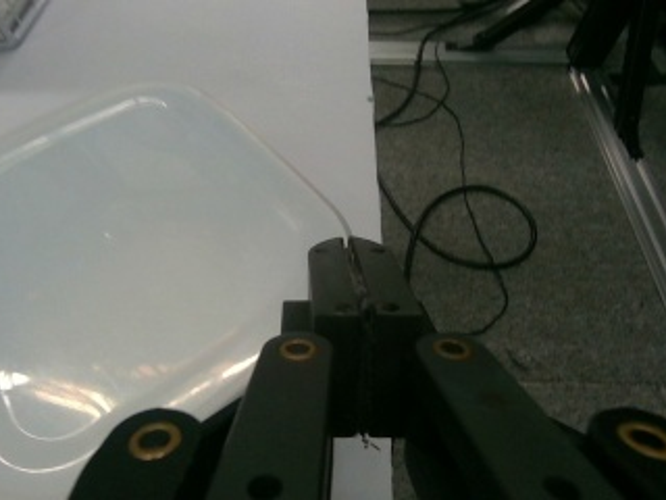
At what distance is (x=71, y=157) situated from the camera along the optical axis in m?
0.234

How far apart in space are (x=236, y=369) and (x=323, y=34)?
22.6 cm

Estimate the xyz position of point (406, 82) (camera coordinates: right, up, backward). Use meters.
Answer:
(0.207, 0.474, -1.290)

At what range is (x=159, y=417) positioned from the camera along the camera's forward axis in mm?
58

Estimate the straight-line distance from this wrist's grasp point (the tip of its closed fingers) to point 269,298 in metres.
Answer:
0.090

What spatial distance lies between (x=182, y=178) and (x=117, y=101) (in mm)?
75

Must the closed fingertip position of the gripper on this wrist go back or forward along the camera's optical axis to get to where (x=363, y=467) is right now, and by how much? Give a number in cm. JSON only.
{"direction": "forward", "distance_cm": 5.3}

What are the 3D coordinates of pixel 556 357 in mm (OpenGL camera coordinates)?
(427, -206, -889)

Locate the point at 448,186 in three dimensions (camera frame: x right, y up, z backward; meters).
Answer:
(0.274, 0.152, -1.099)

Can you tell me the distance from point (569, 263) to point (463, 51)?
739mm

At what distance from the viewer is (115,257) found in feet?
0.669

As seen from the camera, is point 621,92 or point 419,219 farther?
point 621,92

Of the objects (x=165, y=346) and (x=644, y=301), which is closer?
(x=165, y=346)

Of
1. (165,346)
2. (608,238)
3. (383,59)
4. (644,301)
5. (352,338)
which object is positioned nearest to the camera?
(352,338)

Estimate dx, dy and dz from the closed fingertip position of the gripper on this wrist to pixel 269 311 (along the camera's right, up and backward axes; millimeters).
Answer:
(-30, -20, -80)

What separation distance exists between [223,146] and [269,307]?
9.8 cm

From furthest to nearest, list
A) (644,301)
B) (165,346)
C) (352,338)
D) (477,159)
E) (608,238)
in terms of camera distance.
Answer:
1. (477,159)
2. (608,238)
3. (644,301)
4. (165,346)
5. (352,338)

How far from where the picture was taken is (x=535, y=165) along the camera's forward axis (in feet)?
3.763

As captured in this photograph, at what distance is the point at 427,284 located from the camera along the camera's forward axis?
961 mm

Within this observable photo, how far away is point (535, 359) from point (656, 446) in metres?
0.915

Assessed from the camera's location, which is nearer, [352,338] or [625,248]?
[352,338]

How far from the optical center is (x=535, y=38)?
1.406 metres

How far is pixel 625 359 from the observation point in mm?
893

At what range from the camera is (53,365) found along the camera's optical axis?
175 millimetres

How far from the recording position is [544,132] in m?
1.209

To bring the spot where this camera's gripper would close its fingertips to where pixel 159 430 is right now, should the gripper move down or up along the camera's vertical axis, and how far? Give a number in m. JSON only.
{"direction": "down", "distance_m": 0.017}

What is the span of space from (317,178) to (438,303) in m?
0.757
